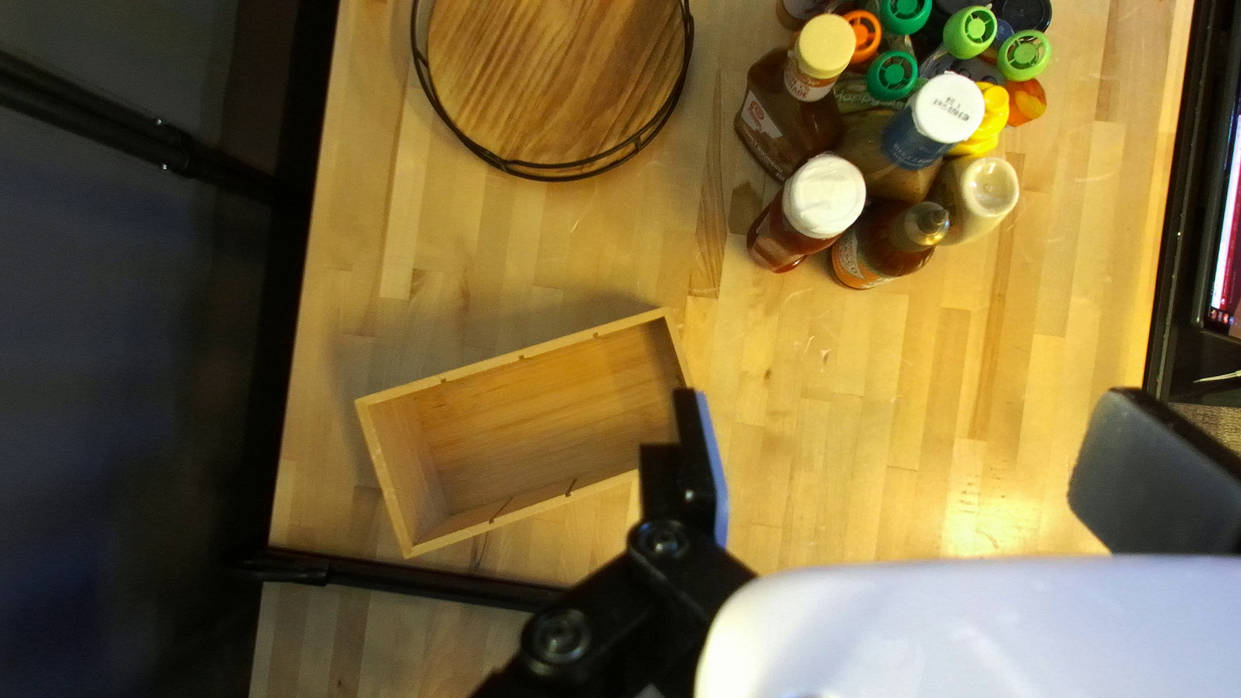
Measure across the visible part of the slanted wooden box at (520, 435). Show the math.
Actual span ≈ 27.0 cm
Edges: (379, 479), (686, 384)
Span in pixels = sqrt((686 - 379)^2 + (479 - 384)^2) = 321 px
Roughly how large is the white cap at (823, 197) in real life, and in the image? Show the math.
Actual span ≈ 5.9 cm
Edges: (793, 226), (856, 167)
Span in pixels = sqrt((856 - 793)^2 + (226 - 167)^2) = 86 px
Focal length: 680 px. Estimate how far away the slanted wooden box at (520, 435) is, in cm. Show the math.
Distance = focal length * actual span / span in pixels = 680 * 27.0 / 321 = 57.2 cm
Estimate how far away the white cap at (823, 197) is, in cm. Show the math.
Distance = focal length * actual span / span in pixels = 680 * 5.9 / 86 = 46.7 cm
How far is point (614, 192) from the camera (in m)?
0.619
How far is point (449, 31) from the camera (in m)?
0.601
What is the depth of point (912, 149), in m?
0.427
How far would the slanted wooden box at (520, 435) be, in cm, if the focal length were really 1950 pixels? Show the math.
Distance = focal length * actual span / span in pixels = 1950 * 27.0 / 321 = 164.0 cm
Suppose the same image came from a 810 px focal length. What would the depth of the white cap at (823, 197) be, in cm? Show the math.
Distance = focal length * actual span / span in pixels = 810 * 5.9 / 86 = 55.6 cm
